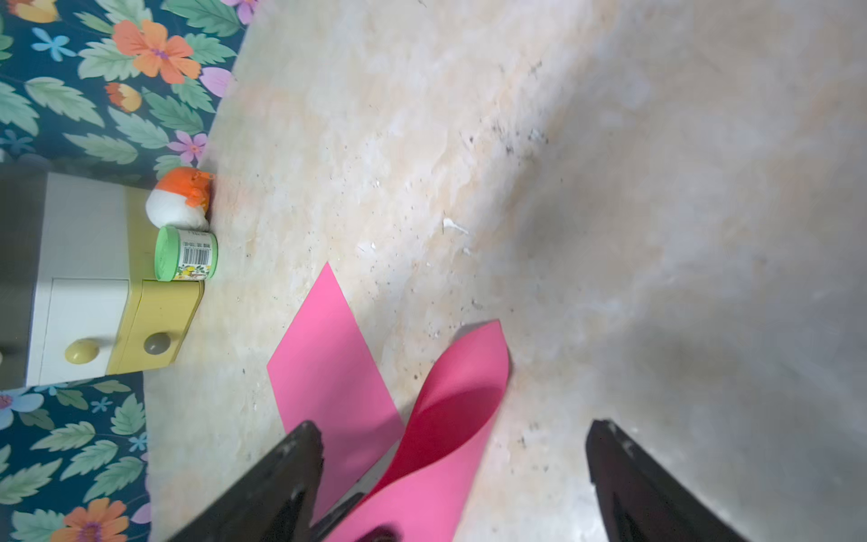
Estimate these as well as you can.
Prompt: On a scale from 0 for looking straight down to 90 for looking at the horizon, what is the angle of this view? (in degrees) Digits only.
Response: 40

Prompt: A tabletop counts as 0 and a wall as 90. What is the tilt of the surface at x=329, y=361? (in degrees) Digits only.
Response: 0

